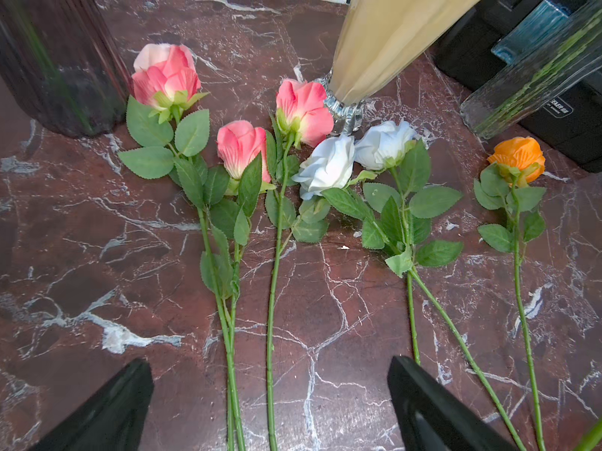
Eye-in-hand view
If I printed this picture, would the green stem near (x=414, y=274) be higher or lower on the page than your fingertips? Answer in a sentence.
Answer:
In the picture, the green stem near (x=414, y=274) appears higher than the fingertips.
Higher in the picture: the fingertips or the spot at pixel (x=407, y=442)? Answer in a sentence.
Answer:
The fingertips are higher in the picture.
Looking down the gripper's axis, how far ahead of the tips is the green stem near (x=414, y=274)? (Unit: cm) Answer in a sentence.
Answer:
The fingertips would draw level with the green stem near (x=414, y=274) after a forward move of 18.8 centimetres.
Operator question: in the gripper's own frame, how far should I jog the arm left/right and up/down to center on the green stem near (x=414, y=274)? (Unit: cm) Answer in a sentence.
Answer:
Move the gripper 17.7 centimetres to the right and 10.4 centimetres down.
